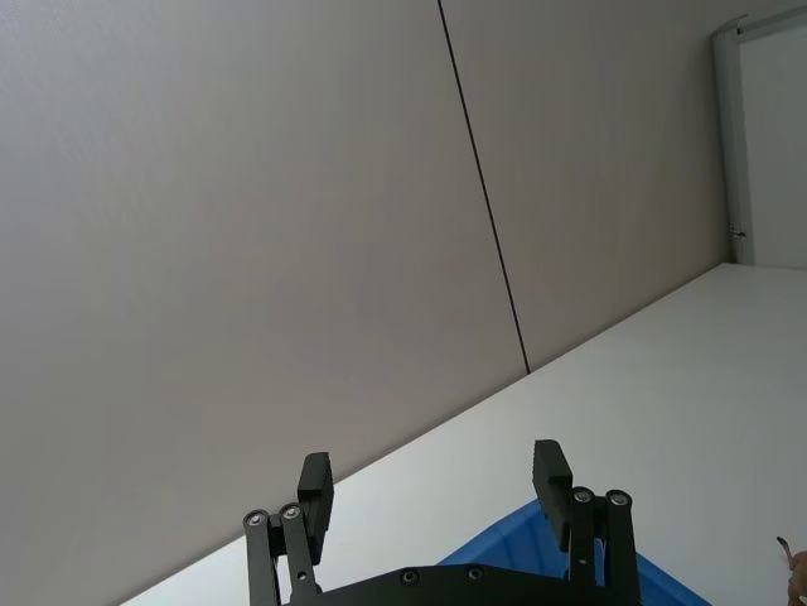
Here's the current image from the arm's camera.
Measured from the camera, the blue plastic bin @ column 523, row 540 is 35.2 cm away.
